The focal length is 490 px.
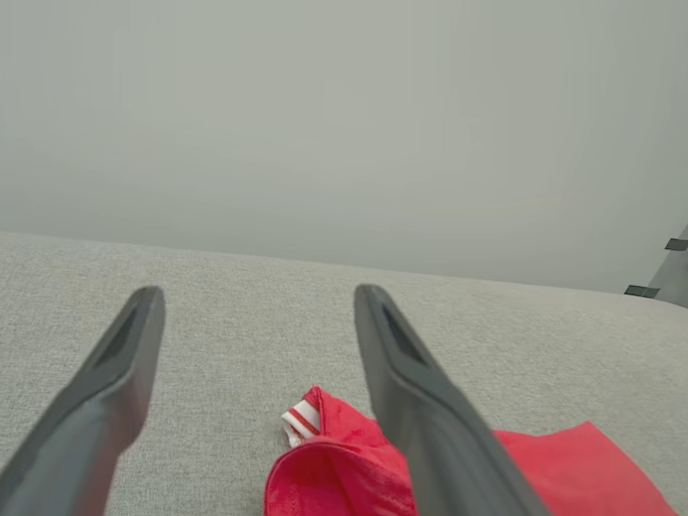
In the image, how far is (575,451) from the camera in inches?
12.52

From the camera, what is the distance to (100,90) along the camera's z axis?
0.585m

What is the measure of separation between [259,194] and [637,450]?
1.688 feet

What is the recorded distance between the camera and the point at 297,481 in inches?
9.01

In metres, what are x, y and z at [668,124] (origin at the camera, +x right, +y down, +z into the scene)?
(0.456, -0.191, 0.788)

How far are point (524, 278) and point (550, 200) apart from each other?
0.136 metres

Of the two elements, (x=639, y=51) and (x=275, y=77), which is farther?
(x=639, y=51)

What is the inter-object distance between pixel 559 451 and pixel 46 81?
664 millimetres

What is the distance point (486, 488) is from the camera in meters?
0.067

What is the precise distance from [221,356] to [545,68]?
0.606 metres

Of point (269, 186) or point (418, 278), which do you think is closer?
point (418, 278)

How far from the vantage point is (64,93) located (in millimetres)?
576

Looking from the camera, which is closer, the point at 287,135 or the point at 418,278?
the point at 418,278

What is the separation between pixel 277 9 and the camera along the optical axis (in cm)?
59.1

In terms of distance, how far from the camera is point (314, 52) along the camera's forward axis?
0.626 m

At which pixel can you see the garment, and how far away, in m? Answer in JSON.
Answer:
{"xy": [339, 513], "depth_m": 0.223}

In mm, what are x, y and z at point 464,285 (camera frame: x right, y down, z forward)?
(128, 29, 571)

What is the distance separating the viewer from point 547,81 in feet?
2.349
